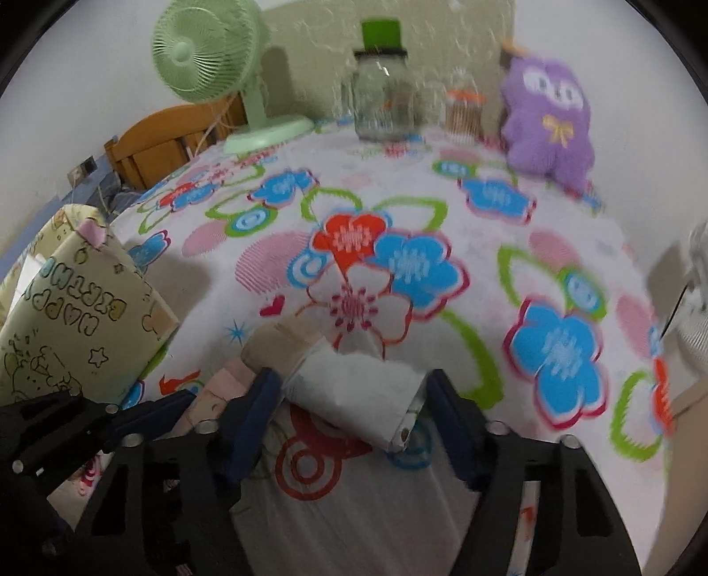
Question: Give me the range from the camera to pixel (405,461).
[a] 0.214 meters
[b] 0.048 meters
[c] 0.451 meters
[d] 0.102 meters
Answer: d

Question: Measured from the camera, is pixel (228,332) farther than pixel (381,208)?
[a] No
[b] Yes
Answer: a

Question: I need the actual distance from pixel (417,422) to pixel (381,208), not the on-screen one.
[a] 0.171 meters
[b] 0.068 meters
[c] 0.108 meters
Answer: a

Question: How big is the depth gap between pixel (148,191) and pixel (430,433)?
[a] 0.124 meters
[b] 0.502 meters
[c] 1.009 meters
[d] 0.249 meters
Answer: d

